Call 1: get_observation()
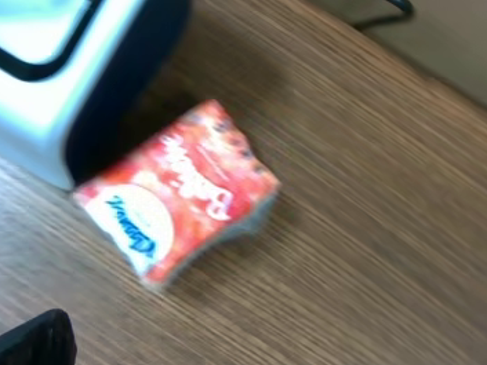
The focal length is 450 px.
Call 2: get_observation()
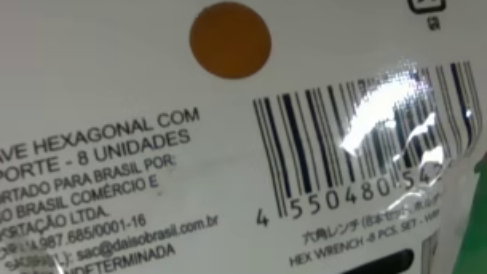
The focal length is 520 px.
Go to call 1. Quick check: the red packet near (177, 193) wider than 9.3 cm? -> no
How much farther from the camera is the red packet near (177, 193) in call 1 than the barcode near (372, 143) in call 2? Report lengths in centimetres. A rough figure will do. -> 11 cm
